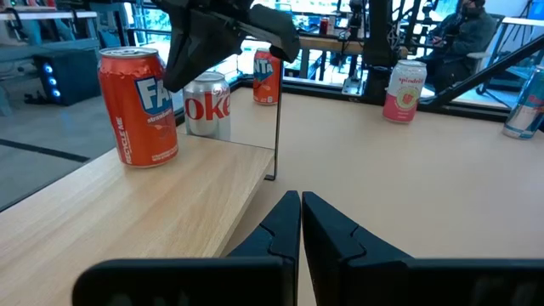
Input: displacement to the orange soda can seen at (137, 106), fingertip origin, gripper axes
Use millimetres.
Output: Left by 150 mm, up by 8 mm and forward by 181 mm
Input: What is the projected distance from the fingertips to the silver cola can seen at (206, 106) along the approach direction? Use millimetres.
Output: 289 mm
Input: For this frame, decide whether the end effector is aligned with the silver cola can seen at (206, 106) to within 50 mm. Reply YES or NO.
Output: NO
